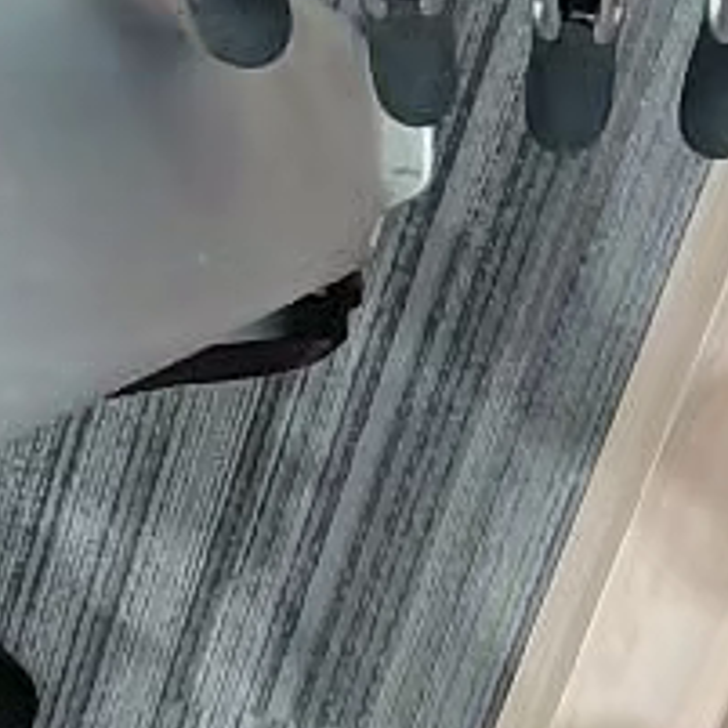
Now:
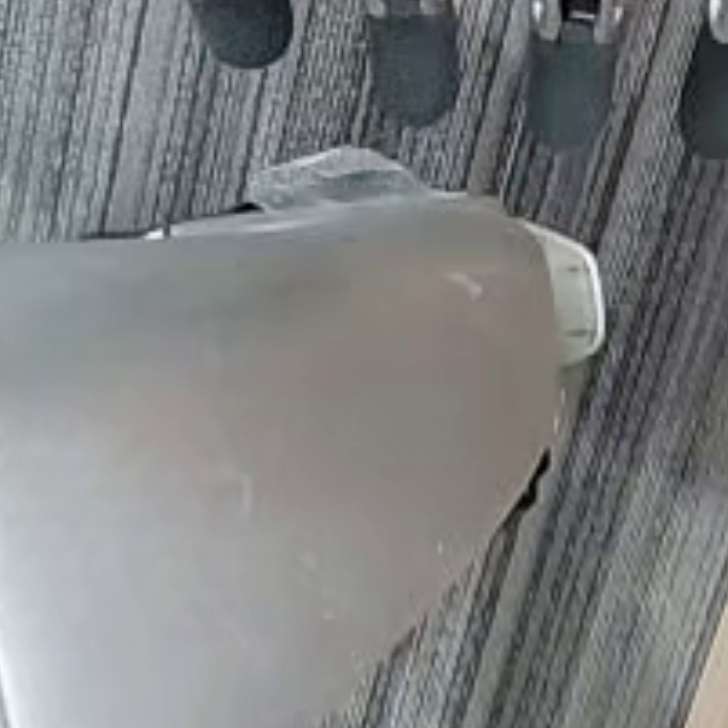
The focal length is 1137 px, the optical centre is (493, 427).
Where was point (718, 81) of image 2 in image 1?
on the gripper
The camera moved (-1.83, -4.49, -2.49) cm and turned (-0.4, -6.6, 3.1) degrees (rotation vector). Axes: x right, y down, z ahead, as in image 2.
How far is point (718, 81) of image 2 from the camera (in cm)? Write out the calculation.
Match in image 1: it moves with the camera, so can't triangulate
Estimated depth ≈ 15.2 cm
